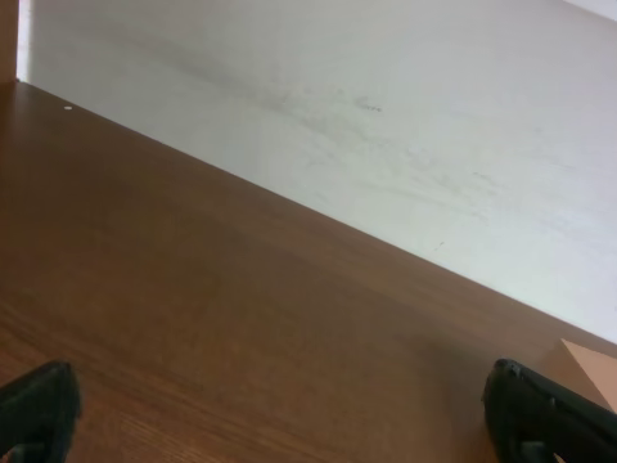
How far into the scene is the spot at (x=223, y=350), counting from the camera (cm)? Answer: 33.0
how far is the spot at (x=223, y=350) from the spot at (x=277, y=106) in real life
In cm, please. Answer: 38.1
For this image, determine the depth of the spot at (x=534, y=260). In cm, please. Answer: 61.4
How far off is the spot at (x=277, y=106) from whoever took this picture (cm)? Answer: 59.3
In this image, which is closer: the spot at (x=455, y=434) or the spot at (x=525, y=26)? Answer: spot at (x=455, y=434)
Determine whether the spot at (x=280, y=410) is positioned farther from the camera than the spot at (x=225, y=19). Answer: Nope
